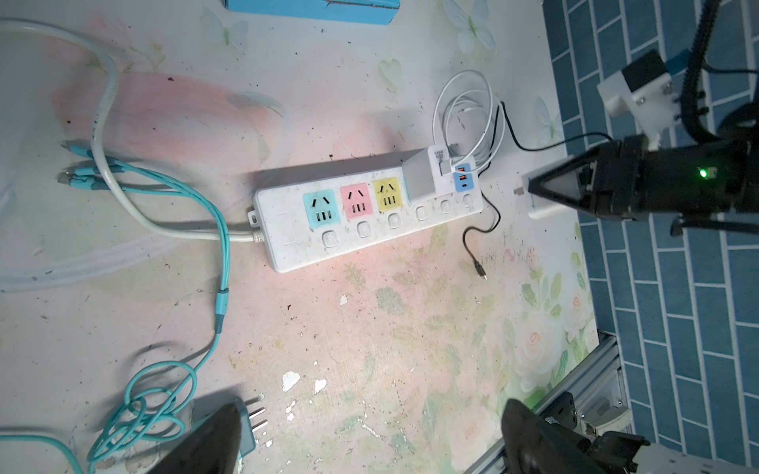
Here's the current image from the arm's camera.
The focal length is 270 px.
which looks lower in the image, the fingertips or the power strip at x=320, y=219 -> the fingertips
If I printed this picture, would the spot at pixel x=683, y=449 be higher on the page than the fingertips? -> no
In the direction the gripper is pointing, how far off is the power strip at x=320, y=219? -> 195 millimeters
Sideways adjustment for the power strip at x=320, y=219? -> left: 52 millimeters
